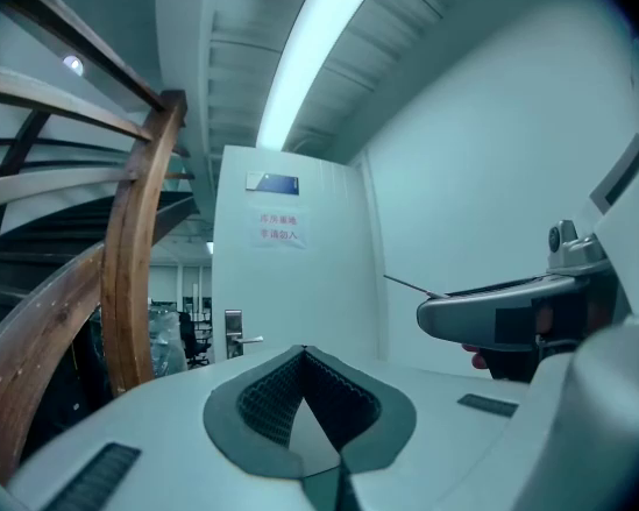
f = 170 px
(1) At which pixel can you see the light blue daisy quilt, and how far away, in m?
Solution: Not in view
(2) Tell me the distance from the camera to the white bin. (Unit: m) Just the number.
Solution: Not visible
(3) Can the camera see the lock right now? Answer yes or no.
Solution: Yes
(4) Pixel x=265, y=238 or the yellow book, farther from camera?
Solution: Yellow book not visible
